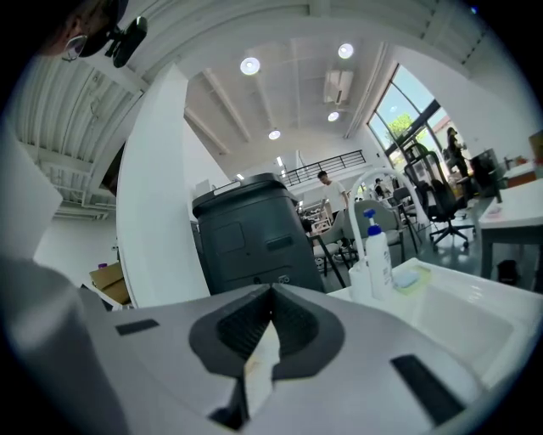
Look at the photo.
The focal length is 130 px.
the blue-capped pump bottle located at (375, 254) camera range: 0.27 metres.
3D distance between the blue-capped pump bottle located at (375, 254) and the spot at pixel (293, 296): 0.31 metres.
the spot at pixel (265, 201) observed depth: 0.59 metres.
